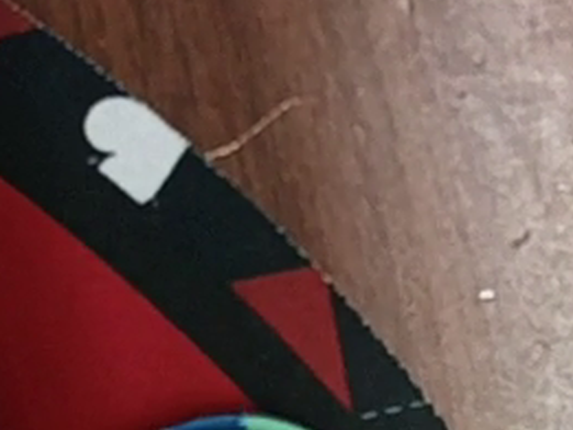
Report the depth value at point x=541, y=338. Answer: Point x=541, y=338 sits 10.3 cm from the camera.
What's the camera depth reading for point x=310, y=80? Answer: Looking through the camera, point x=310, y=80 is about 10.4 cm away.
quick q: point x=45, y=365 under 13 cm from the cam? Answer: yes
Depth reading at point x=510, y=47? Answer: From the lens, point x=510, y=47 is about 10.4 cm away.
